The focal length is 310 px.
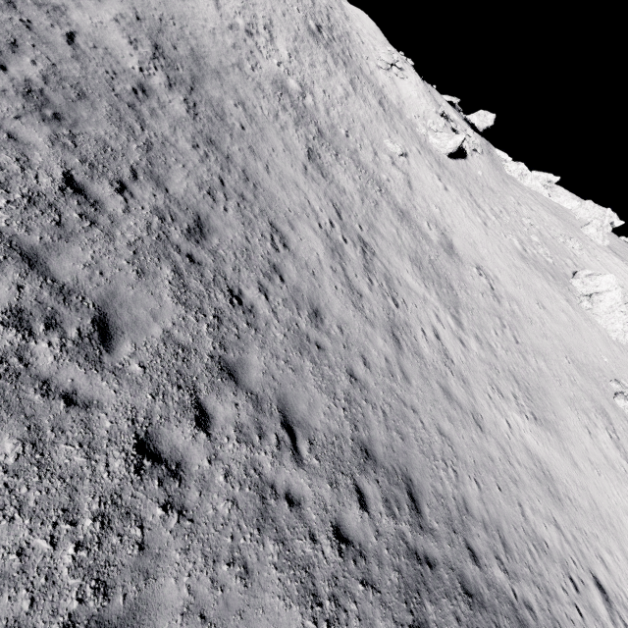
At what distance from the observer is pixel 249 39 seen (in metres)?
18.9

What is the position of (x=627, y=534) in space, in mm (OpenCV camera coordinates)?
(13939, 9794, 13961)

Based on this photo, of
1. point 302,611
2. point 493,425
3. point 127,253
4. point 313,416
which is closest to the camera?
point 302,611

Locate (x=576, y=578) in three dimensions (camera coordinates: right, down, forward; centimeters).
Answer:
(903, 909, 1080)

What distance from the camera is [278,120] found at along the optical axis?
54.3 ft

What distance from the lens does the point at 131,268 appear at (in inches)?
259

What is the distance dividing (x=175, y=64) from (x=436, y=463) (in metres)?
17.6

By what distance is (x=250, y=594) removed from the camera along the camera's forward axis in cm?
477

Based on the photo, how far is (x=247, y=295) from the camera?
837cm

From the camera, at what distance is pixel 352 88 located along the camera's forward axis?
26562 millimetres

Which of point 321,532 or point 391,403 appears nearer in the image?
point 321,532

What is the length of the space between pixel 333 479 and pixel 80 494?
183 inches

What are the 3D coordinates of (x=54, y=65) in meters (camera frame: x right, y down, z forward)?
(-6.88, -6.59, 8.32)

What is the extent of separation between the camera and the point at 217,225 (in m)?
9.16

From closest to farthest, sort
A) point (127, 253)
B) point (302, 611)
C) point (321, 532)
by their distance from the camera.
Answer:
point (302, 611) < point (321, 532) < point (127, 253)

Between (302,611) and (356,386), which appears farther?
(356,386)

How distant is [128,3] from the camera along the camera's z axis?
12.4 meters

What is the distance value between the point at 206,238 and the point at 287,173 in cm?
740

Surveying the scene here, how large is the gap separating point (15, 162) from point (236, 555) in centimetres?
833

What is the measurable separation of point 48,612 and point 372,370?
845cm

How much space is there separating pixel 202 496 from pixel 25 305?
415cm

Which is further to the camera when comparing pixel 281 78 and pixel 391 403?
pixel 281 78

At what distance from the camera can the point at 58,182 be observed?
656cm
